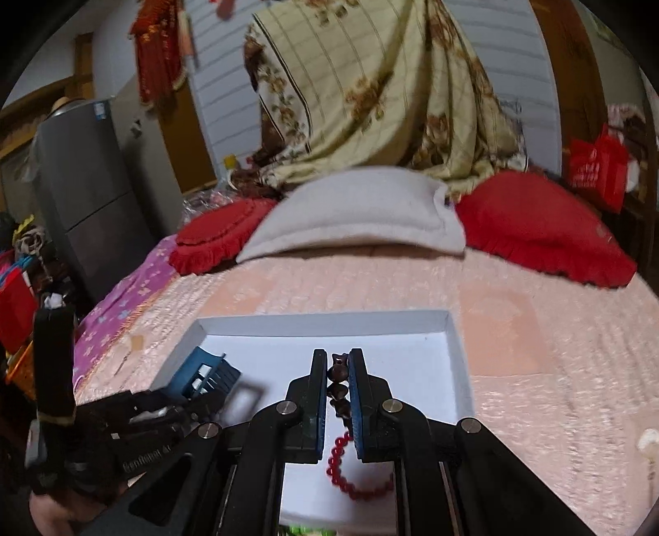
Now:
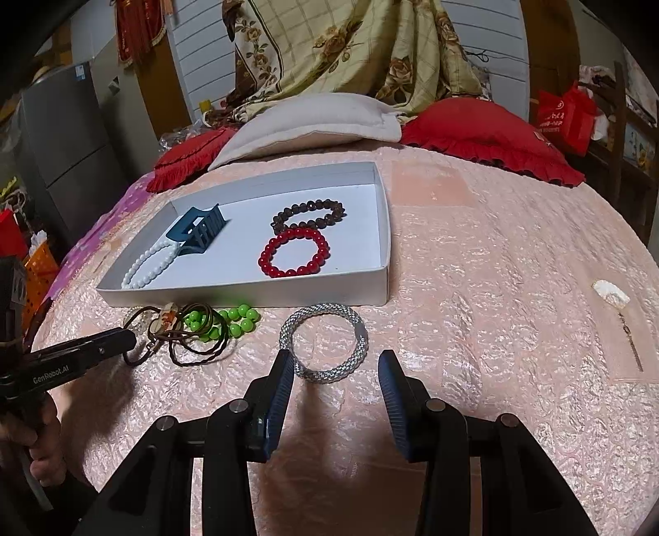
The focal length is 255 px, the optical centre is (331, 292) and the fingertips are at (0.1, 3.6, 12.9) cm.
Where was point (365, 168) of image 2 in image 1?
[437, 316]
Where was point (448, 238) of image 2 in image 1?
[533, 441]
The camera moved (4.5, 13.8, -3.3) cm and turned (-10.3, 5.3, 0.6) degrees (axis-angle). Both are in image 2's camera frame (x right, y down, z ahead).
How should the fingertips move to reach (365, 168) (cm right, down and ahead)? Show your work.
Same point in image 1: (437, 316)
Lens distortion: too large to triangulate
Estimated depth ~ 29.9 cm
Right of the camera ~ 4.5 cm
Down from the camera ~ -16.1 cm
From the fingertips = (right, down, depth) - fingertips = (4.5, -16.1, 29.9) - (0.1, 3.6, 12.9) = (4.4, -19.7, 17.0) cm
Would closing now pinch that exact spot? no
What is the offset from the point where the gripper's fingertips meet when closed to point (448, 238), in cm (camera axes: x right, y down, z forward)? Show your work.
Same point in image 1: (533, 441)
Lens distortion: too large to triangulate
Estimated depth ~ 21.3 cm
Right of the camera ~ 10.7 cm
Down from the camera ~ -4.9 cm
From the fingertips = (right, down, depth) - fingertips = (10.7, -4.9, 21.3) - (0.1, 3.6, 12.9) = (10.6, -8.5, 8.4) cm
Would closing now pinch that exact spot? no
